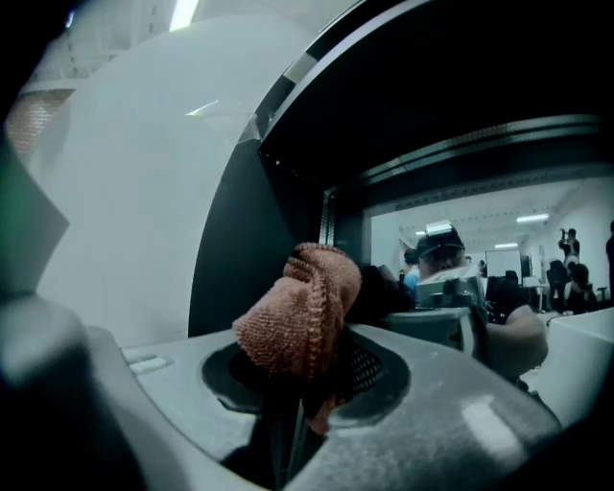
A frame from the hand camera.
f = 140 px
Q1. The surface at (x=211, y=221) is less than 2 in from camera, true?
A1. no

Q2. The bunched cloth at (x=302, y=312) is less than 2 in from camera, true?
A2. no

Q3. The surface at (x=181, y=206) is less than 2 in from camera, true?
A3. no

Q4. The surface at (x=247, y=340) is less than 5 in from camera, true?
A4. yes

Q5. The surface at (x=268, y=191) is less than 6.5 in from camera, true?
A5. yes

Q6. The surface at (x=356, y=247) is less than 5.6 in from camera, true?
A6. no

